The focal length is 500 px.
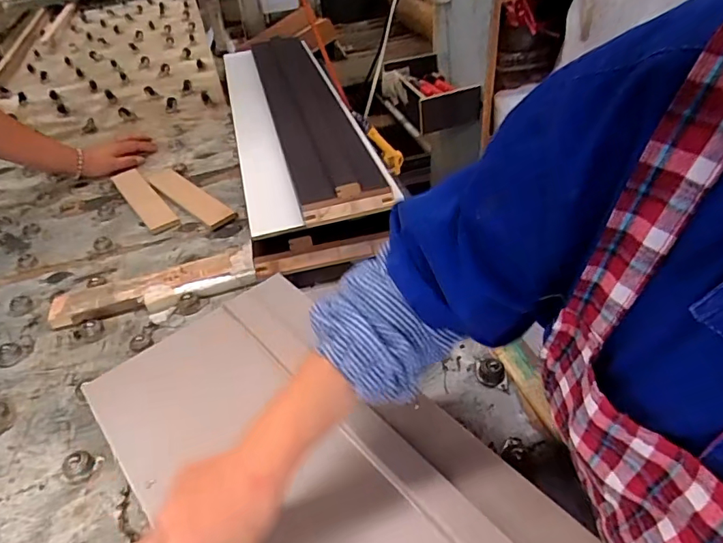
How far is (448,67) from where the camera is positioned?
1.082 m

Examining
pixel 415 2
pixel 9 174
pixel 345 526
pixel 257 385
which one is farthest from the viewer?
pixel 415 2

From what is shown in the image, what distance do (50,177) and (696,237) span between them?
43.25 inches

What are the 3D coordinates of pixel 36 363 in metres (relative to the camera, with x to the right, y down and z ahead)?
(-0.406, 0.115, 0.620)

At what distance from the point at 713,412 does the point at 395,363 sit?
0.199m

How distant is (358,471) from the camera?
430 millimetres

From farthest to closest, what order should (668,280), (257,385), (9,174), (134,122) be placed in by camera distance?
(134,122) → (9,174) → (257,385) → (668,280)

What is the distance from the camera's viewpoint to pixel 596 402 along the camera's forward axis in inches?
10.18

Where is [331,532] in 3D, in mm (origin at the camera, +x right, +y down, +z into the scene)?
(-25, 211, 401)

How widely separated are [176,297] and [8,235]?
406mm

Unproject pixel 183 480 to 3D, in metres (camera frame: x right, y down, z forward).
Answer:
(-0.125, 0.147, 0.350)

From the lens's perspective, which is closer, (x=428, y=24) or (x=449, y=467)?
(x=449, y=467)

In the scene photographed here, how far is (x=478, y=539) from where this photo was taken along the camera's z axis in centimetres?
38.3

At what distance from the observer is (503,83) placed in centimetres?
101.3

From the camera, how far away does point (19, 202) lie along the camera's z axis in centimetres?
94.2

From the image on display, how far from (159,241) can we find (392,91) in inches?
24.53

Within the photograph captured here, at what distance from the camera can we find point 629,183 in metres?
0.227

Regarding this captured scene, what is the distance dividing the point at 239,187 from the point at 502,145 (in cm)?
69.7

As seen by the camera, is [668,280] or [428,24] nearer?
[668,280]

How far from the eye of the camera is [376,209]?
66.2 cm

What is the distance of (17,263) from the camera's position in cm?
77.6

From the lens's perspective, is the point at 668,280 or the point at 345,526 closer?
the point at 668,280

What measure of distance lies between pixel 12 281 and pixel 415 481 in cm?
68.3
